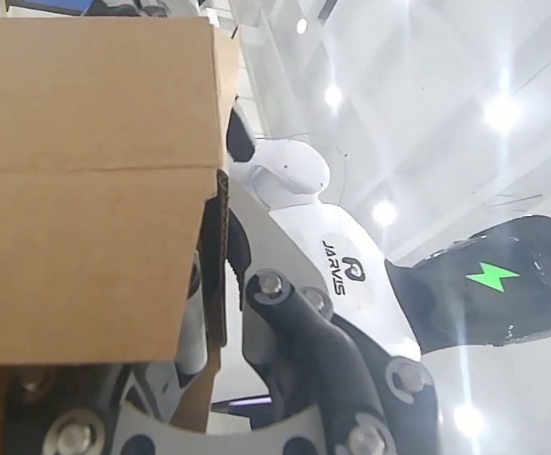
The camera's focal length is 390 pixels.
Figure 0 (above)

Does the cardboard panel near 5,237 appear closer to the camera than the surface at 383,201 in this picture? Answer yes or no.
Yes.

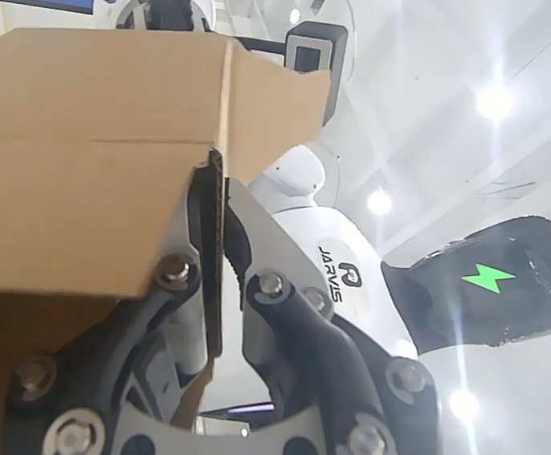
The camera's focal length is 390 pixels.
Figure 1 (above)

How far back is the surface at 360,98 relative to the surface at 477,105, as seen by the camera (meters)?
0.89 m.

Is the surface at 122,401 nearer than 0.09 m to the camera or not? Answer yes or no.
Yes.

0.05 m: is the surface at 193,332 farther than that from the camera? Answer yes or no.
Yes.

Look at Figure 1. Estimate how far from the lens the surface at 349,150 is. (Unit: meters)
5.52 m.

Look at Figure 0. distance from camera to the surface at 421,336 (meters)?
0.61 m.

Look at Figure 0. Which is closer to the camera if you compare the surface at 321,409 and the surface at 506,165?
The surface at 321,409.

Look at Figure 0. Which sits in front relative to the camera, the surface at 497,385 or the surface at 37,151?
The surface at 37,151.

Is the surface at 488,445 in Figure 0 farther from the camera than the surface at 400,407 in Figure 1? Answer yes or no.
Yes.

